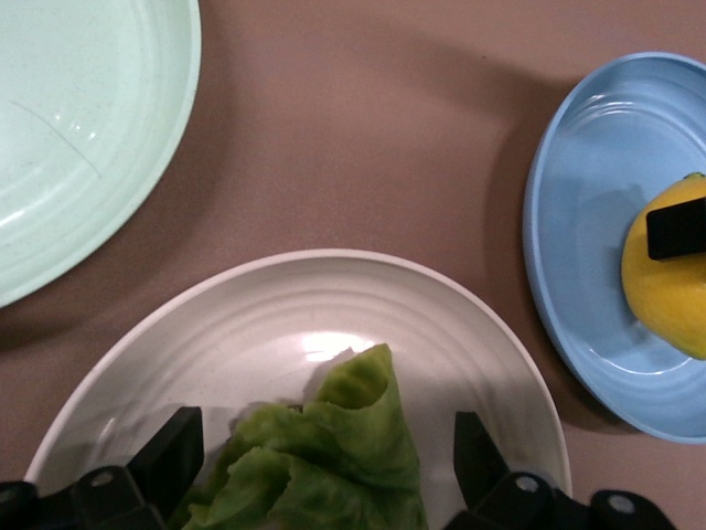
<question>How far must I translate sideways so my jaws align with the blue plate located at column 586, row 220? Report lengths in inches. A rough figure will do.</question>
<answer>The side offset from the fingertips to the blue plate located at column 586, row 220 works out to 5 in to the right.</answer>
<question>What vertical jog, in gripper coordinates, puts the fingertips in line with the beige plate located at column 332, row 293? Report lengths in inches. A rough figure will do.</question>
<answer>For the arm to point straight at the beige plate located at column 332, row 293, its up/down shift in gripper coordinates is 2 in up.</answer>
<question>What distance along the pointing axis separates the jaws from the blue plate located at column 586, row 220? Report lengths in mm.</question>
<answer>The fingertips would draw even with the blue plate located at column 586, row 220 after a forward move of 64 mm.</answer>
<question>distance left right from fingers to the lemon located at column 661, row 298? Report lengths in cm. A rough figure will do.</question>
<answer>Relative to the jaws, the side-to-side position of the lemon located at column 661, row 298 is 15 cm to the right.</answer>
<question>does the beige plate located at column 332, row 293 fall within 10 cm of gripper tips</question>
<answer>yes</answer>
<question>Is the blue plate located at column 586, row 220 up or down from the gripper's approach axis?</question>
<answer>For pointing at the blue plate located at column 586, row 220, the required vertical shift in the gripper's own frame is up.</answer>
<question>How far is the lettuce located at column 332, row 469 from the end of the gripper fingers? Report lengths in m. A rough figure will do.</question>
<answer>The lettuce located at column 332, row 469 is located 0.02 m from the end effector's fingertips.</answer>
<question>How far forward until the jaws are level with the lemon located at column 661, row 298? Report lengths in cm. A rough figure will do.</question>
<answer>Ignoring sideways offset, the lemon located at column 661, row 298 is ahead of the fingertips along the gripper's pointing direction by 3 cm.</answer>
